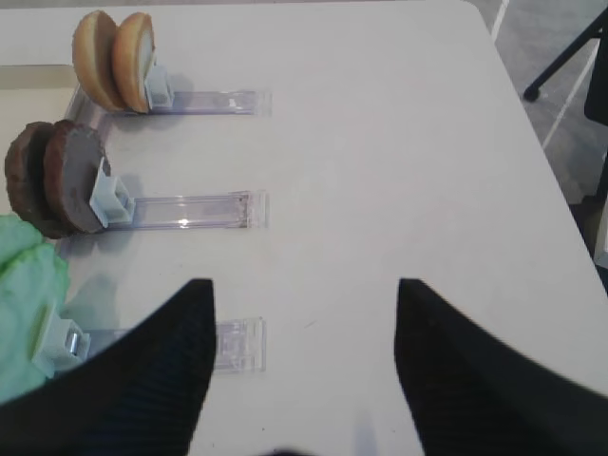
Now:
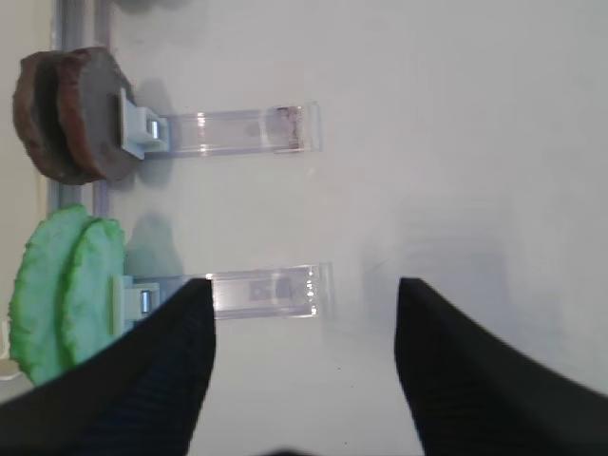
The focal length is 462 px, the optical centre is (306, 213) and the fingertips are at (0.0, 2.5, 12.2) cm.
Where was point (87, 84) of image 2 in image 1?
[74, 142]
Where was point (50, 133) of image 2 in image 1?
[32, 175]
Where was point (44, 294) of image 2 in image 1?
out of view
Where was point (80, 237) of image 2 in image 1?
[28, 248]
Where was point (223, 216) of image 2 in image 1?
[169, 278]
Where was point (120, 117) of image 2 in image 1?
[94, 181]
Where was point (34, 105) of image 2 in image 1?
[26, 149]
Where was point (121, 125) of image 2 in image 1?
[93, 186]
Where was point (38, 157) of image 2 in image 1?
[15, 190]
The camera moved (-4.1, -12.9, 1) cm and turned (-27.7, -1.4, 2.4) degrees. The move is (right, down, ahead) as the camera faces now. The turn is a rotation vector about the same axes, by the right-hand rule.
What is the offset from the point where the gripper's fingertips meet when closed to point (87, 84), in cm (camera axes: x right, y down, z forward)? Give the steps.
In image 1: (74, 142)
Lens distortion: small
With the camera's turn undone = (74, 142) rotated by (27.7, 1.4, -2.4) degrees = (31, -112)
Disparity in y = -112 − 84 = -196 px
Pixels from centre = -112 − 213 = -325 px
Depth = (focal length × move down − pixels from centre × move ahead) / disparity = (462 × (-12.9) − (-325) × 1) / (-196) = (-5959.8 − (-325)) / (-196) = -5634.8 / (-196) = 28.7 cm
Right of the camera ≈ -13.5 cm
Down from the camera ≈ -8.0 cm
Offset = (right, down, depth) − fingertips = (-13.5, -8.0, 28.7) − (0.0, 2.5, 12.2) = (-13.5, -10.5, 16.5) cm
If I closed now, would that point be between the fingertips? no
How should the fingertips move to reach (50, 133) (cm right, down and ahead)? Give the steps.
In image 1: (32, 175)
Lens distortion: small
With the camera's turn undone = (32, 175) rotated by (27.7, 1.4, -2.4) degrees = (-5, -63)
Disparity in y = -63 − 133 = -196 px
Pixels from centre = -63 − 213 = -276 px
Depth = (focal length × move down − pixels from centre × move ahead) / disparity = (462 × (-12.9) − (-276) × 1) / (-196) = (-5959.8 − (-276)) / (-196) = -5683.8 / (-196) = 29.0 cm
Right of the camera ≈ -15.9 cm
Down from the camera ≈ -5.0 cm
Offset = (right, down, depth) − fingertips = (-15.9, -5.0, 29.0) − (0.0, 2.5, 12.2) = (-15.9, -7.5, 16.8) cm
If I closed now, would that point be between the fingertips? no
